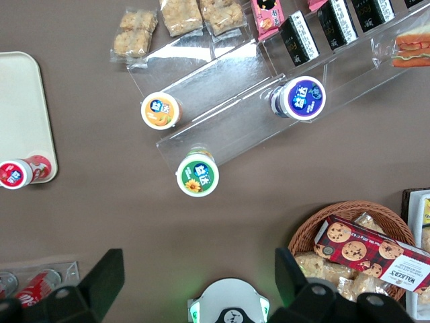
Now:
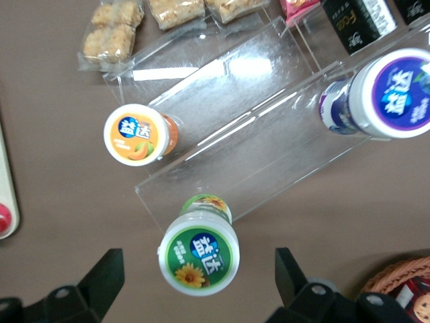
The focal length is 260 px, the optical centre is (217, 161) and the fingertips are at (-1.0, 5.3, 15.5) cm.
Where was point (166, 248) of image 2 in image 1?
[181, 171]
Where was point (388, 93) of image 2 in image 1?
[295, 97]
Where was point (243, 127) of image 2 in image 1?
[225, 109]
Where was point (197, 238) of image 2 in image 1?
[197, 165]
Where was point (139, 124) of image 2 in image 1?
[163, 104]
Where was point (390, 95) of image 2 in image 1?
[296, 98]
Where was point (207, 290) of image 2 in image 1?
[201, 193]
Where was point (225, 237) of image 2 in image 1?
[211, 166]
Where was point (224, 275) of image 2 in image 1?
[210, 186]
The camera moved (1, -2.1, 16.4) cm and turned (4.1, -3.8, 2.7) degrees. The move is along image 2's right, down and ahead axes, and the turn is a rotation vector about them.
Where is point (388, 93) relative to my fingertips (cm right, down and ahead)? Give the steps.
Same point in image 1: (295, 97)
Lens distortion: small
Corrected for the turn = (295, 97) rotated by (-4.1, 3.8, -2.7) degrees = (310, 111)
Parallax in x = 310 - 388 = -78 px
Pixels from centre = 310 - 217 = 93 px
Depth = (focal length × move right - pixels from centre × move ahead) / parallax = (260 × 1 - 93 × 16.4) / (-78) = (260 - 1525.2) / (-78) = -1265.2 / (-78) = 16.2 cm
Right of the camera ≈ 10.7 cm
Down from the camera ≈ -4.4 cm
Offset = (right, down, depth) - fingertips = (10.7, -4.4, 16.2) - (-1.0, 5.3, 15.5) = (11.7, -9.7, 0.7) cm
Between the fingers? no
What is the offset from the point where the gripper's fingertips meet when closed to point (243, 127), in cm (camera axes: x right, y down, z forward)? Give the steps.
Same point in image 1: (225, 109)
Lens distortion: small
Corrected for the turn = (225, 109) rotated by (-4.1, 3.8, -2.7) degrees = (240, 127)
Parallax in x = 240 - 243 = -3 px, too small to triangulate
Depth by eye ≈ 25.1 cm
Right of the camera = (x - centre x) × depth / focal length = (243 - 217) × 25.1 / 260 = 2.5 cm
Down from the camera = (y - centre y) × depth / focal length = (127 - 161) × 25.1 / 260 = -3.3 cm
Offset = (right, down, depth) - fingertips = (2.5, -3.3, 25.1) - (-1.0, 5.3, 15.5) = (3.5, -8.6, 9.6) cm
Between the fingers? no
